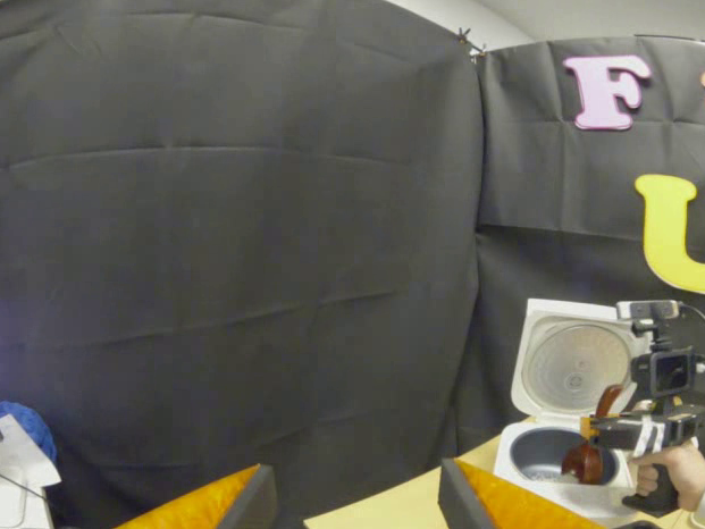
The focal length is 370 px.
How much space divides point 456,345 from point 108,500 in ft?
3.90

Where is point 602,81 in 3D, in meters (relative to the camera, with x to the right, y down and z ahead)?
(0.793, -0.723, 0.817)

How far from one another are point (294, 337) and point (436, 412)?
2.143 ft

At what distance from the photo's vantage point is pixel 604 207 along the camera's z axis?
0.84m

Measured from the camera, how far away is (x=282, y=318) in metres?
0.81

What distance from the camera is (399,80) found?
38.31 inches

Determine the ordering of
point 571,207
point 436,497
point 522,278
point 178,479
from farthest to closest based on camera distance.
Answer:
point 522,278 > point 571,207 > point 178,479 > point 436,497

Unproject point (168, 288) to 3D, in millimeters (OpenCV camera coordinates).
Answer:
(-364, 45, 650)

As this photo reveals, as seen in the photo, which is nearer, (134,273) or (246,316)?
(134,273)

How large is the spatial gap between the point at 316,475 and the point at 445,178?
1095mm

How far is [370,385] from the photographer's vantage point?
0.97 metres

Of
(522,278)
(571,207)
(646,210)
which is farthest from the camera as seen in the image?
(522,278)

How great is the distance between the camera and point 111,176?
22.28 inches

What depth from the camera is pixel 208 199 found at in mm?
687

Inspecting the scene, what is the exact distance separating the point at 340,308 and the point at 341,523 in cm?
56.9

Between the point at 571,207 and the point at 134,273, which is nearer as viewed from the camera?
the point at 134,273

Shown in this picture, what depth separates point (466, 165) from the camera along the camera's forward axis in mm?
1144

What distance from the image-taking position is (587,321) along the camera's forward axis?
0.51 metres

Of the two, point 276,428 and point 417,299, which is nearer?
point 276,428

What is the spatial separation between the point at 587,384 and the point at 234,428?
776 mm

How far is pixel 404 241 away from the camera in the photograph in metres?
1.01

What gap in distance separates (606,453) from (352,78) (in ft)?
3.74

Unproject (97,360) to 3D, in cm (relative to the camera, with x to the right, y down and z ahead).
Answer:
(-51.0, 19.5, 56.4)
